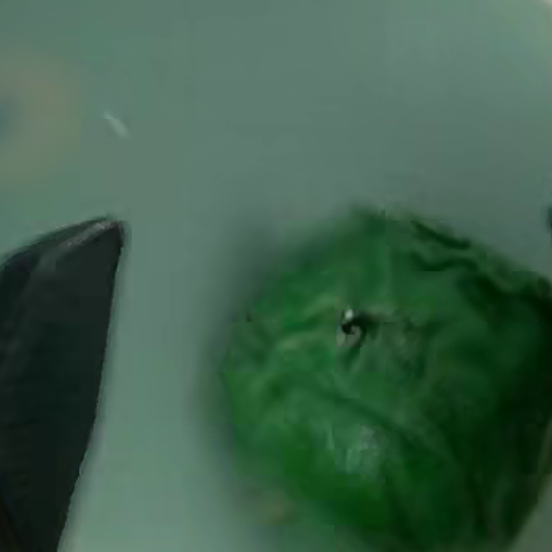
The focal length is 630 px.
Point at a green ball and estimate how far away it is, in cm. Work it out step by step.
Position in the image: (398, 373)
Edges: (329, 520), (477, 245)
Apparent size = √((477 - 329)² + (520 - 245)²) = 312 px
True size ≈ 4.8 cm
Distance = focal length × true size / apparent size = 630 × 4.8 / 312 = 9.7 cm
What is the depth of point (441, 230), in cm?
10.7
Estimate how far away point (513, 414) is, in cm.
8.9
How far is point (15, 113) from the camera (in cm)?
17.5
